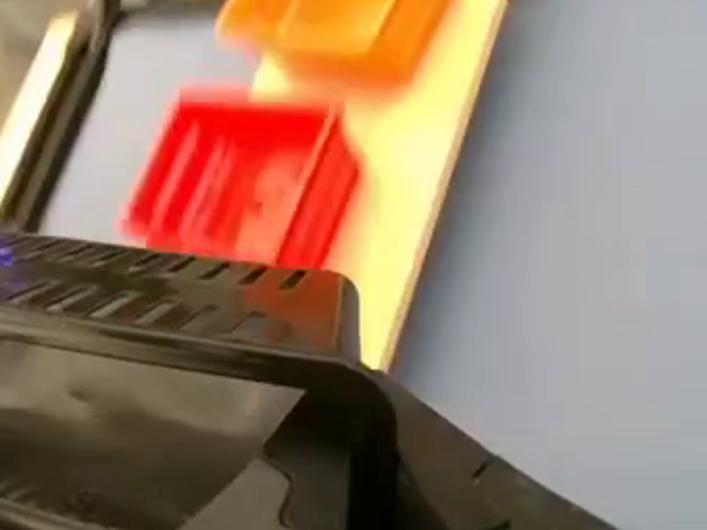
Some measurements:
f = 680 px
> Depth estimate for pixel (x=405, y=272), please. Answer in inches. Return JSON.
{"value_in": 16}
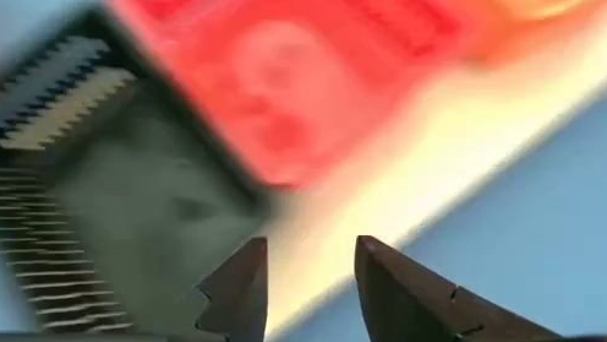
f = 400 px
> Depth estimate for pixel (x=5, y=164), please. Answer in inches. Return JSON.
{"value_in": 9}
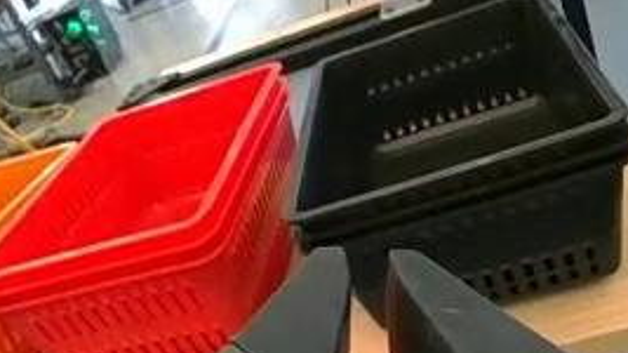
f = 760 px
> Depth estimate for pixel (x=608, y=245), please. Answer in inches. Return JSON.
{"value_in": 10}
